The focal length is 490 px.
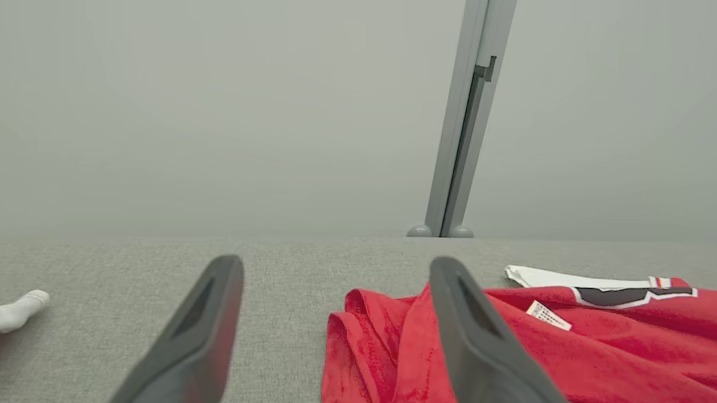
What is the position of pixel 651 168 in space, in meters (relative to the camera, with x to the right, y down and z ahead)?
(0.466, -0.052, 0.787)

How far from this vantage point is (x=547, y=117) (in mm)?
731

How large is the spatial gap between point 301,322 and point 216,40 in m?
0.447

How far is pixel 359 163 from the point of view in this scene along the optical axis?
72.1cm

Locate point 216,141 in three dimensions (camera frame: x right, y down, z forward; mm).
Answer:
(-197, -82, 679)

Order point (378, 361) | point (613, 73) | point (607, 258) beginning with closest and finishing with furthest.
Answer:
point (378, 361) → point (607, 258) → point (613, 73)

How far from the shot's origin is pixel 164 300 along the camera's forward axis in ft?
1.067

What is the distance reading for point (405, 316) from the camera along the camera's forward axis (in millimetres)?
281

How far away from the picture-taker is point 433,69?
68.2cm

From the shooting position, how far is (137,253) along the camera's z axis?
0.393m

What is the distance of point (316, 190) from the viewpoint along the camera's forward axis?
72.8 cm

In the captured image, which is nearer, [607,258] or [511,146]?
[607,258]

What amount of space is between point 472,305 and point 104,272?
1.125 ft

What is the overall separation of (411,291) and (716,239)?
77.4 cm

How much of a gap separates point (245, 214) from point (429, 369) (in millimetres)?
529

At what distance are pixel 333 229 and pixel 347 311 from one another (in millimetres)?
453

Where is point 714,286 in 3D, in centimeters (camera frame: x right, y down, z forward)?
(31.4, 7.5, 42.5)

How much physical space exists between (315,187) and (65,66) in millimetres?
358

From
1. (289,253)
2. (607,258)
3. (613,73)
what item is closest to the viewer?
(289,253)

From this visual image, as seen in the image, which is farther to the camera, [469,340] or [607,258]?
[607,258]

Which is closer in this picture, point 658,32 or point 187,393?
point 187,393

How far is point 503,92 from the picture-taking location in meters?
0.708

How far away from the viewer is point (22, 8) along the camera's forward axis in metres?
0.584
